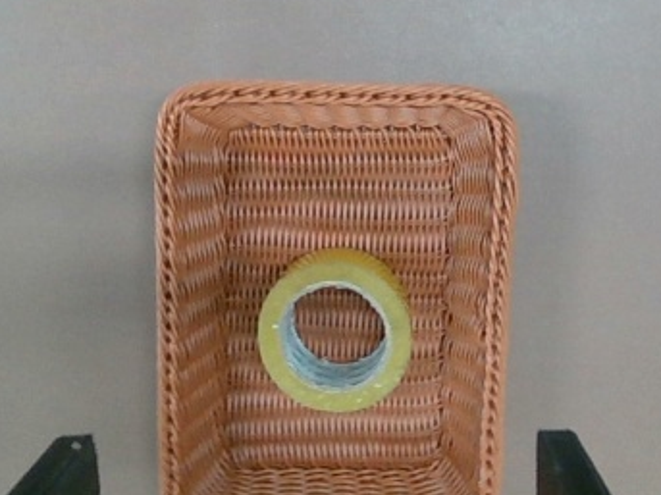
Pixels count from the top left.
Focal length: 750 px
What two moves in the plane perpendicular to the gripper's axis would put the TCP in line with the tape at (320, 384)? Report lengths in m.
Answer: 0.02 left; 0.14 down
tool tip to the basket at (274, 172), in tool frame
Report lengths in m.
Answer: 0.05 left; 0.01 up; 0.41 forward
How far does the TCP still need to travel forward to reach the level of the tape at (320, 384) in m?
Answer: 0.37
